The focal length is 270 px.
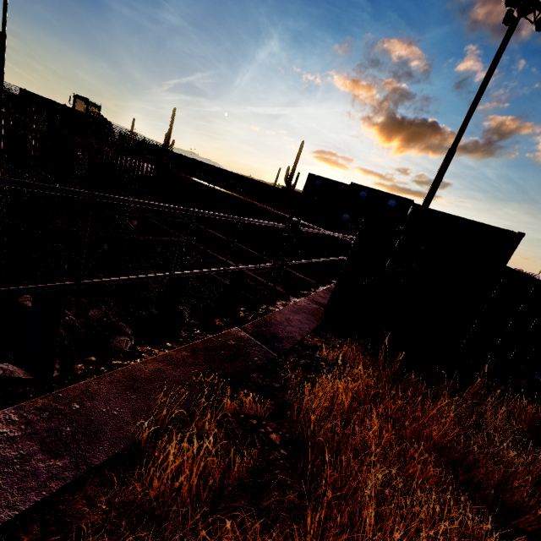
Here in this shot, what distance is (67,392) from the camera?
5.65 feet

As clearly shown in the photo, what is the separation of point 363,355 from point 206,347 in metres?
2.03

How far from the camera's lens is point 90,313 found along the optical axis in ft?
44.8

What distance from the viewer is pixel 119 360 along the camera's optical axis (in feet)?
7.13

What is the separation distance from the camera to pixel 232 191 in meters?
31.6

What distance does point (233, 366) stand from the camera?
99.0 inches

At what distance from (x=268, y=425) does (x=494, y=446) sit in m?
2.26

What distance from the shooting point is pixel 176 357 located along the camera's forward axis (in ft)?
7.74

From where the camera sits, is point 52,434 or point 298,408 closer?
point 52,434

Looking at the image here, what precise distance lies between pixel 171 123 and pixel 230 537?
56.4 m

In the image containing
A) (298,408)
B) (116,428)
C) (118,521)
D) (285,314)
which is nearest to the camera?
(118,521)

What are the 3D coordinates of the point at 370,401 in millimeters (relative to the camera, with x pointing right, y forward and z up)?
(982, 2652, -1281)

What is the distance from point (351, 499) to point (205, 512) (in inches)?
32.2

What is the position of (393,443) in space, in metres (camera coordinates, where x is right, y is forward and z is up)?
(0.97, 2.12, -1.36)

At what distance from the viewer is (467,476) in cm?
207

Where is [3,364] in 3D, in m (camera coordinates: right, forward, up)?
(-7.94, 8.05, -2.81)

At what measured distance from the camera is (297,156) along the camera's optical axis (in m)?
39.3

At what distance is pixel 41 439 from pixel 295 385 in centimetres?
193

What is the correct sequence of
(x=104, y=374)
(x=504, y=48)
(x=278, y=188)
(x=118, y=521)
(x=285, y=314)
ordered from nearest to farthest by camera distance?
(x=118, y=521) < (x=104, y=374) < (x=285, y=314) < (x=504, y=48) < (x=278, y=188)

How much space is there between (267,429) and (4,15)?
105ft

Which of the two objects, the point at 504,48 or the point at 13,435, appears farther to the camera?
the point at 504,48

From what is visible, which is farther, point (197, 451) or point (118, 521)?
point (197, 451)

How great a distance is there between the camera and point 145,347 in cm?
243
